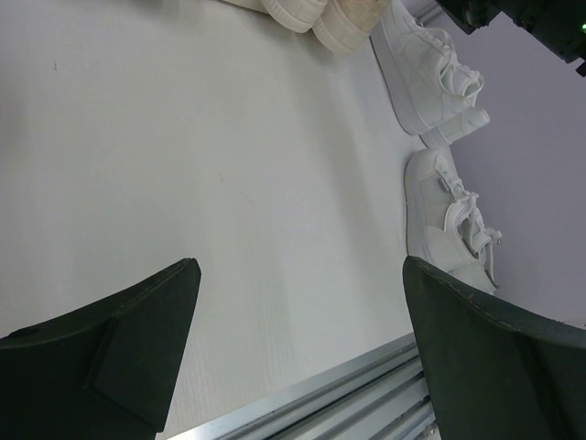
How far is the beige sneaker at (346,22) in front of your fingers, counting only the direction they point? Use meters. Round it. Around 0.40 m.
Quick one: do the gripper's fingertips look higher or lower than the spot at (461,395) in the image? Higher.
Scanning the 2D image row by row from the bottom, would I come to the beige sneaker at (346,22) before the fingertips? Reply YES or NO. NO.
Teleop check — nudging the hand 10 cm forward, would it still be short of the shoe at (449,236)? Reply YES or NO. YES.
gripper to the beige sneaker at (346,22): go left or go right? Right.
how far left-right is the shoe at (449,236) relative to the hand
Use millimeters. Right 210 mm.
